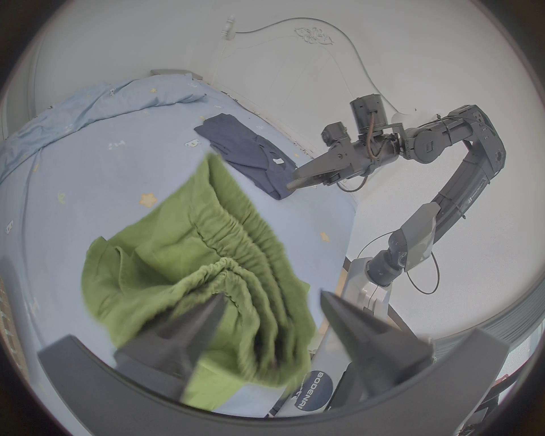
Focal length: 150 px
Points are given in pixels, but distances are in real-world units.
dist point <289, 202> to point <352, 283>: 291 mm.
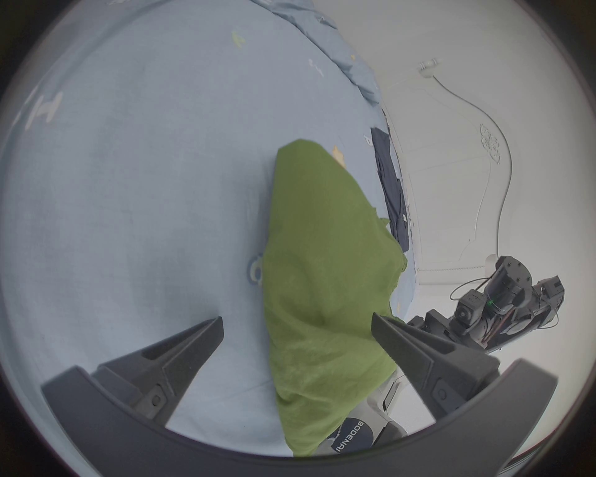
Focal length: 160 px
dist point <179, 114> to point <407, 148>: 1066 mm.
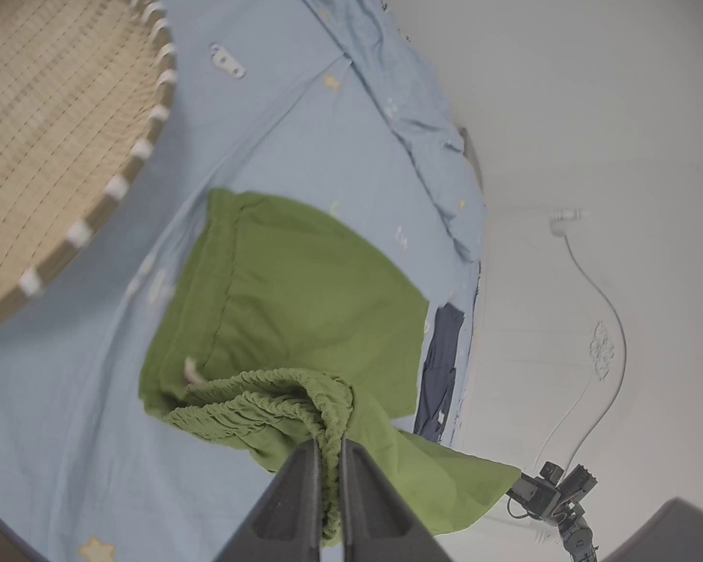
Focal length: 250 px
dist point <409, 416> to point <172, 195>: 566 mm.
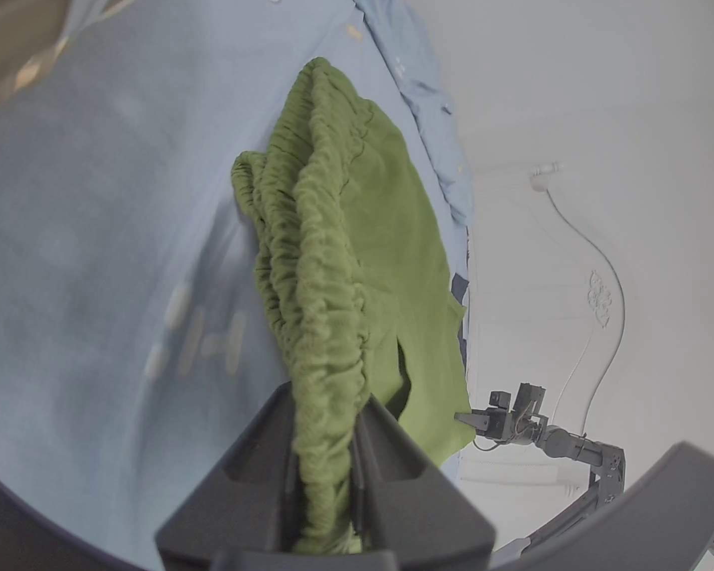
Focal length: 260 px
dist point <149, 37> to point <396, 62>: 471 mm.
